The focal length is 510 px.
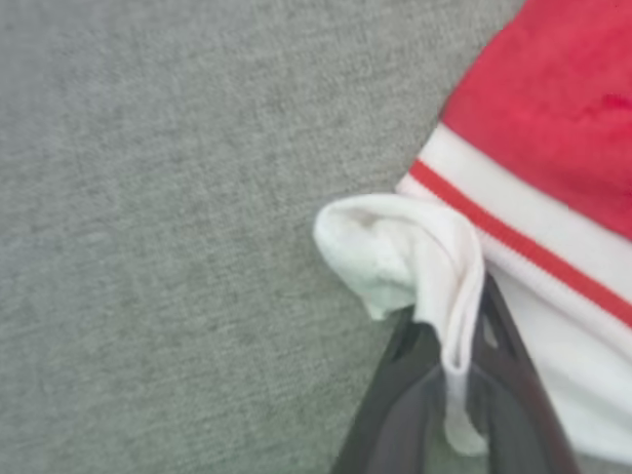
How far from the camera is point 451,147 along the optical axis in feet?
0.311

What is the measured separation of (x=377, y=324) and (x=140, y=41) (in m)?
0.074

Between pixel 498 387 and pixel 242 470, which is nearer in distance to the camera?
pixel 498 387

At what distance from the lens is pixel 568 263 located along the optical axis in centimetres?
8.4

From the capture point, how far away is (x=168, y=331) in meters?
0.102

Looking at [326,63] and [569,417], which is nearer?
[569,417]

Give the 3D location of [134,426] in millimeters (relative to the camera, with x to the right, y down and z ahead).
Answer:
(-33, 36, 102)

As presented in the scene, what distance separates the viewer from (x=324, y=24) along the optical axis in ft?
0.340

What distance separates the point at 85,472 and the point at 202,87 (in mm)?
77

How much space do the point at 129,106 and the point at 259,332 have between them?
0.170 ft

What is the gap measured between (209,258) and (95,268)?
0.072 feet

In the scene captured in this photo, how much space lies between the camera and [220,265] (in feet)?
0.334

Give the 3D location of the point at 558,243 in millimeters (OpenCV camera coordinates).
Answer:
(44, 1, 85)

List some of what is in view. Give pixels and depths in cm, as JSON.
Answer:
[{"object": "sleeve cloth", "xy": [406, 252], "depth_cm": 8.9}]

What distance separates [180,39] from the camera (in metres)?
0.109

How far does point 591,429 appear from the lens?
81mm

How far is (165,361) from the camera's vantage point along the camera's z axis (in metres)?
0.102
